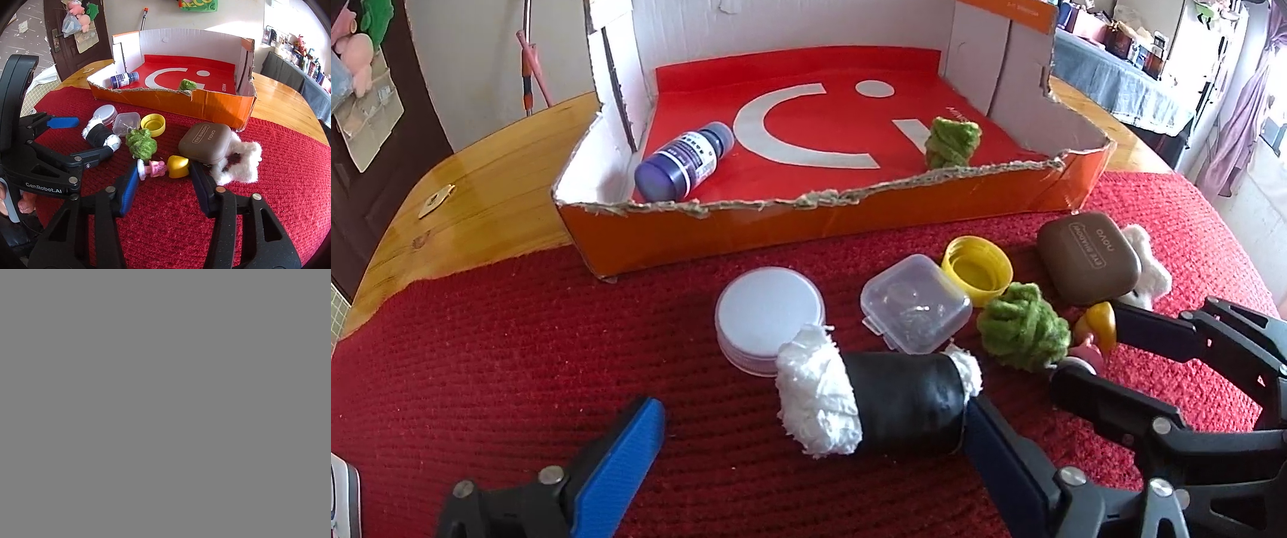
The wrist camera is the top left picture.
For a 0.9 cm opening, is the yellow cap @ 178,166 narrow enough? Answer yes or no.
no
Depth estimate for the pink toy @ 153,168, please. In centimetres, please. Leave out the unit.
11.1
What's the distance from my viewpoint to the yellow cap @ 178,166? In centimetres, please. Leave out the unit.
11.0
